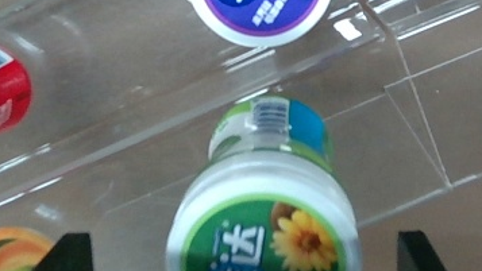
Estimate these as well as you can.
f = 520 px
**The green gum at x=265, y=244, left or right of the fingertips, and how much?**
0.5 cm to the right

